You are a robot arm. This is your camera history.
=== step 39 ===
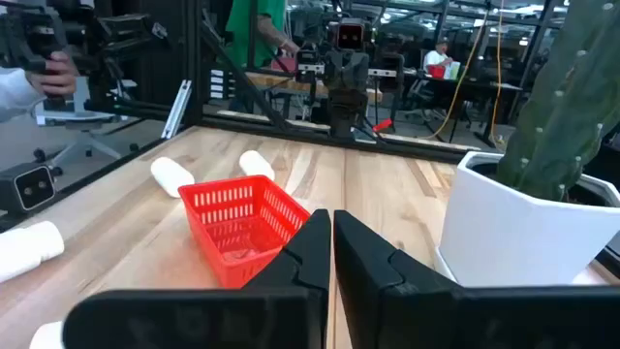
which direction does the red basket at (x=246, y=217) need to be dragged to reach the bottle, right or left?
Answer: left
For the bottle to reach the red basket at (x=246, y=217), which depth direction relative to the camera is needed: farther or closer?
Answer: farther
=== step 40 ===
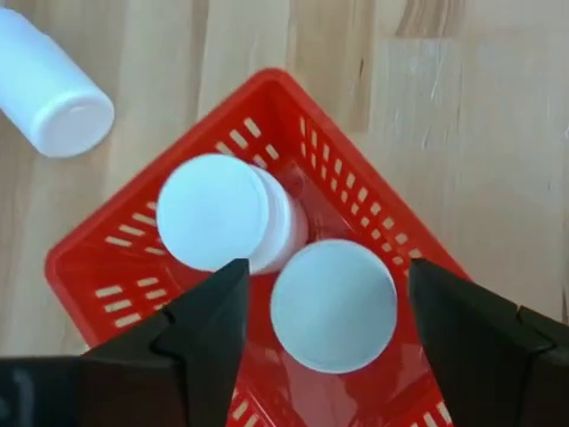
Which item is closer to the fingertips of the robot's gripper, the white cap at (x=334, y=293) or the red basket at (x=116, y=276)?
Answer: the white cap
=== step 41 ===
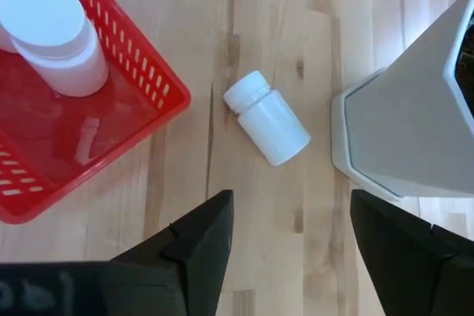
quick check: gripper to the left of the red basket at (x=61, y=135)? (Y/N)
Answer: N
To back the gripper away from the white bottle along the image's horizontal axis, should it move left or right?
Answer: right
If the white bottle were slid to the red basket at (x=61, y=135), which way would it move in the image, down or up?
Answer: down
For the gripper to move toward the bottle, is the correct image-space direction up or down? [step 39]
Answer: down
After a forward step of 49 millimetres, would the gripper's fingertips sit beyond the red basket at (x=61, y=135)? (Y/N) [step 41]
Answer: N
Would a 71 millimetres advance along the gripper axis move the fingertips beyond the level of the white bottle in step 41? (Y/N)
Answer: Y
